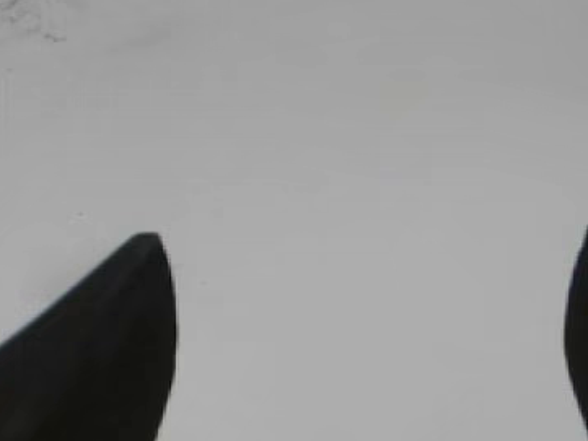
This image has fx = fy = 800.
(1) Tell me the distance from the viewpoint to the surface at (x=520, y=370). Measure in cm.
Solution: 33.9 cm.
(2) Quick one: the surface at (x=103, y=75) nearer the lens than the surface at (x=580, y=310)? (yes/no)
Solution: No.
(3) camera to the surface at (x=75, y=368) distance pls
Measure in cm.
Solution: 8.7 cm.
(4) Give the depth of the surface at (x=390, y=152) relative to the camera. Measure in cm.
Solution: 40.0 cm.
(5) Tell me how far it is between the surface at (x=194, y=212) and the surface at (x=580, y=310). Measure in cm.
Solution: 29.2 cm.
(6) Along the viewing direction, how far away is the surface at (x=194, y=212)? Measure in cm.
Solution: 39.2 cm.
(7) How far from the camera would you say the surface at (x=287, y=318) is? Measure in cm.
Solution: 36.1 cm.
